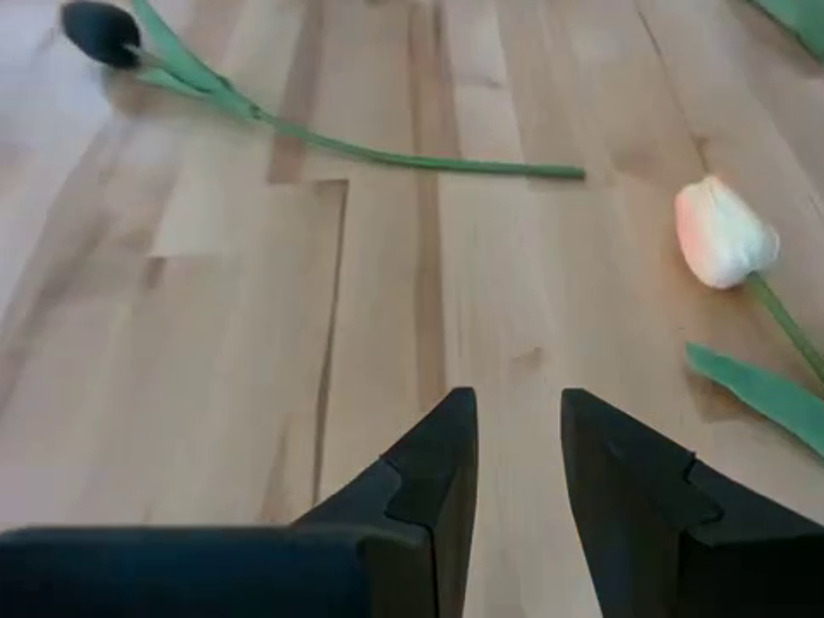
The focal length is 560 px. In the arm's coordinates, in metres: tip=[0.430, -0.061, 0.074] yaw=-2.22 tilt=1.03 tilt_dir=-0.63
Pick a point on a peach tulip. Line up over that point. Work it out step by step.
Peach tulip: at (723, 232)
Spot straight below the gripper: (510, 536)
Offset right in the image ≈ 0.084 m
Offset up in the image ≈ 0.103 m
Image right, in the arm's axes = (cos(yaw), sin(yaw)) = (cos(-2.22), sin(-2.22)) = (-0.605, -0.797)
Image up, in the arm's axes = (-sin(yaw), cos(yaw)) = (0.797, -0.605)
Move = offset right × image right + offset up × image up = 0.084 × (-0.605, -0.797) + 0.103 × (0.797, -0.605) = (0.031, -0.129) m
New position = tip + move = (0.430, -0.061) + (0.031, -0.129) = (0.461, -0.190) m
Distance to move = √(0.031² + (-0.129)²) = 0.133 m
Lined up to begin with (within 0.02 m)? 0.133 ≥ 0.02, so no
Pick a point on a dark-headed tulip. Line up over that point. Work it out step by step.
Dark-headed tulip: at (96, 31)
Spot straight below the gripper: (510, 536)
Offset right in the image ≈ -0.232 m
Offset up in the image ≈ 0.278 m
Image right, in the arm's axes = (cos(yaw), sin(yaw)) = (cos(-2.22), sin(-2.22)) = (-0.605, -0.797)
Image up, in the arm's axes = (-sin(yaw), cos(yaw)) = (0.797, -0.605)
Move = offset right × image right + offset up × image up = -0.232 × (-0.605, -0.797) + 0.278 × (0.797, -0.605) = (0.362, 0.017) m
New position = tip + move = (0.430, -0.061) + (0.362, 0.017) = (0.792, -0.044) m
Distance to move = √(0.362² + 0.017²) = 0.362 m
Lined up to begin with (within 0.02 m)? 0.362 ≥ 0.02, so no
